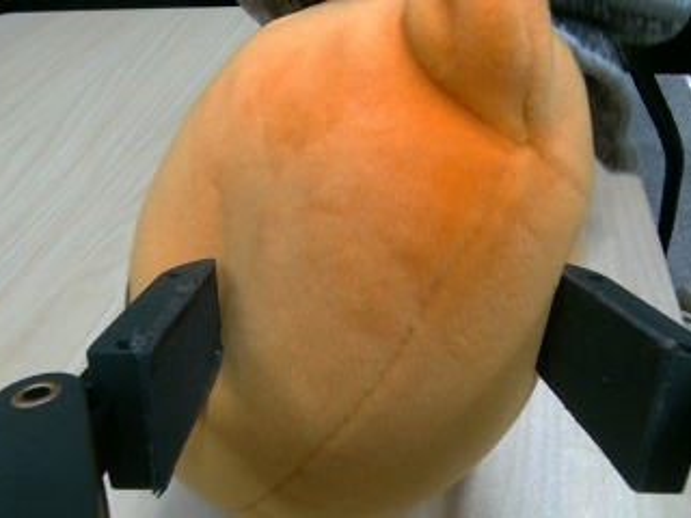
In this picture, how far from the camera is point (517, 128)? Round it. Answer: 7 cm
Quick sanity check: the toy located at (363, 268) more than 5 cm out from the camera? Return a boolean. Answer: true
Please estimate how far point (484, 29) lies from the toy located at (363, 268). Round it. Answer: 4 cm
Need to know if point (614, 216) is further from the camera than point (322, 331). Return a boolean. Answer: true
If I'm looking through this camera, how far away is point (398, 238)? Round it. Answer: 7 cm
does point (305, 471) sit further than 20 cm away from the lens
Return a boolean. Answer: false
